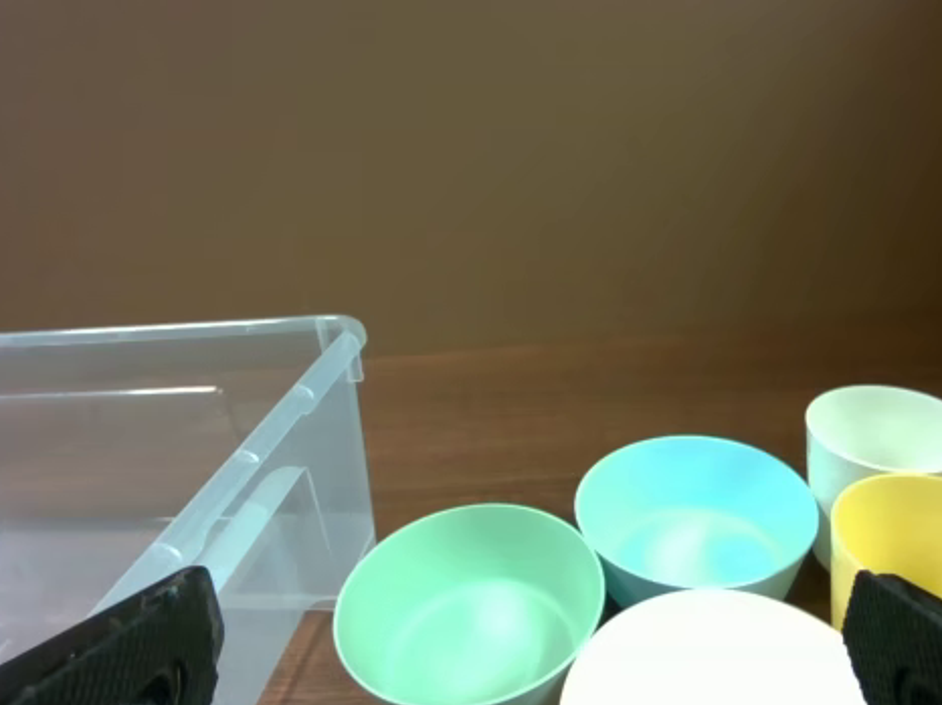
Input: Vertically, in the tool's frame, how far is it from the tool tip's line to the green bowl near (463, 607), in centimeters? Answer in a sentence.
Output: The up/down move of the end effector in its own frame that lines it up with the green bowl near (463, 607) is 18 centimetres down.
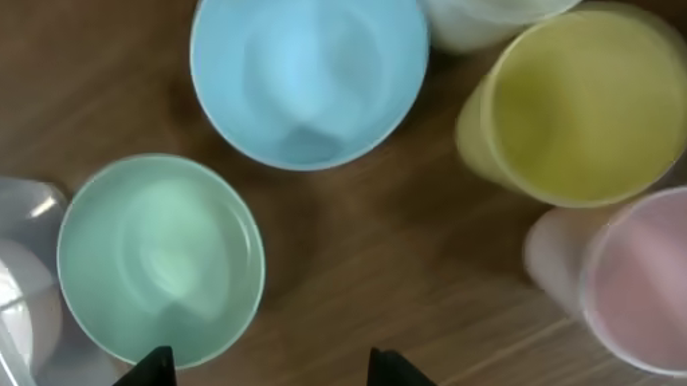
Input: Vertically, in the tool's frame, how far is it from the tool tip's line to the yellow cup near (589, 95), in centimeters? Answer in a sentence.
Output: The up/down move of the end effector in its own frame that lines it up with the yellow cup near (589, 95) is 3 centimetres up.
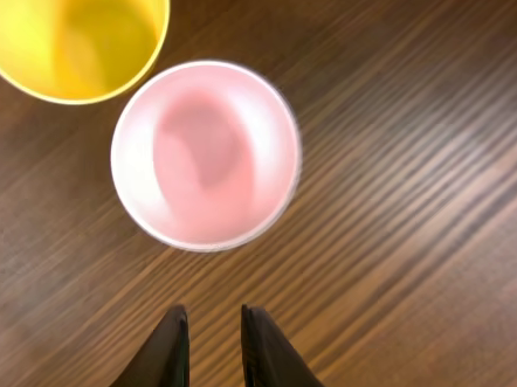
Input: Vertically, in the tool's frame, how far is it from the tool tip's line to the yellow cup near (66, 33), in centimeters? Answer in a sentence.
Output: The up/down move of the end effector in its own frame that lines it up with the yellow cup near (66, 33) is 6 centimetres up.
